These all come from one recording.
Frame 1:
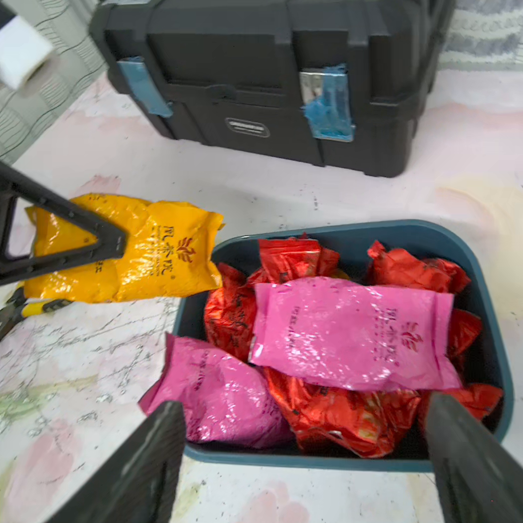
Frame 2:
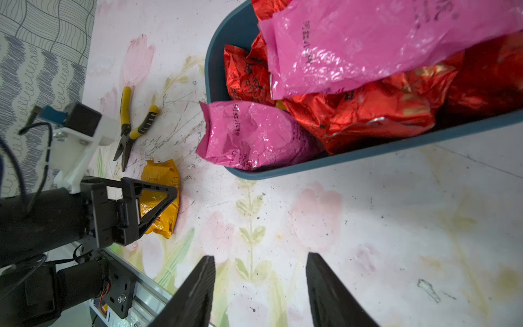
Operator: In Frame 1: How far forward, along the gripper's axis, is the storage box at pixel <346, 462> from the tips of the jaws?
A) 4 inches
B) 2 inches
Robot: B
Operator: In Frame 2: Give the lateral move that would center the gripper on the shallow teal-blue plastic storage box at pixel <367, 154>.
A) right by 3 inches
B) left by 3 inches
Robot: A
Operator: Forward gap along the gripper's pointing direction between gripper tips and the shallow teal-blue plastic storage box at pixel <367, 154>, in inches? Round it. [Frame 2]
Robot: 2 inches
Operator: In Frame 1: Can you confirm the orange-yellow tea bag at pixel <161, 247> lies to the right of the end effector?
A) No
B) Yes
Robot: A
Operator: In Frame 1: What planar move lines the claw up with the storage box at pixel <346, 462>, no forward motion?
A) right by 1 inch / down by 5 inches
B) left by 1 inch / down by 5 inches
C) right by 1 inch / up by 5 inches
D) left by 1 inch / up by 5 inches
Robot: A
